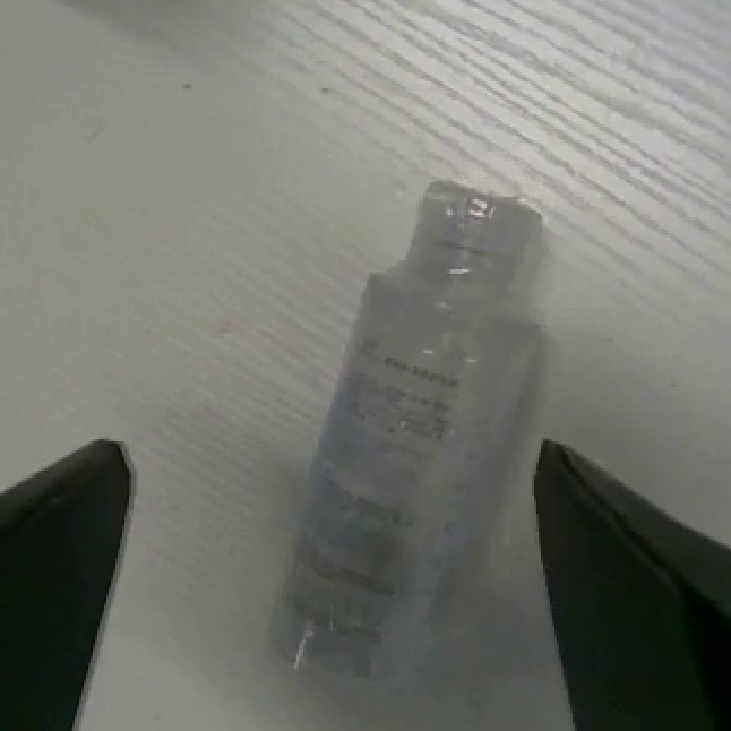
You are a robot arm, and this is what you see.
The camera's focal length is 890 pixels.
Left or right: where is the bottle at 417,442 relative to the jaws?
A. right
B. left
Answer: A. right
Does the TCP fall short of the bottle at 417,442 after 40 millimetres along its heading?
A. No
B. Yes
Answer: A. No
